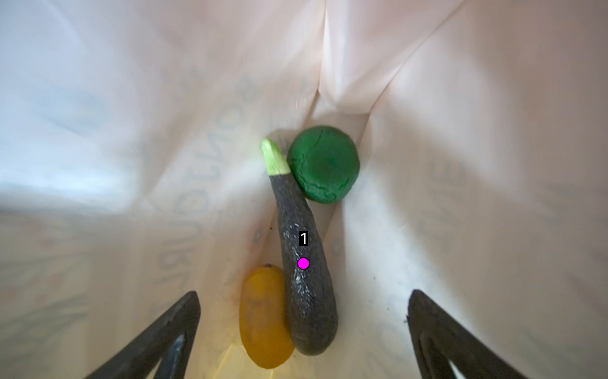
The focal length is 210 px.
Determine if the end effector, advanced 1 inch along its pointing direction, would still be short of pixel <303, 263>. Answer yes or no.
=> Yes.
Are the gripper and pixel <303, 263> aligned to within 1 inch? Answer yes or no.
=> No.
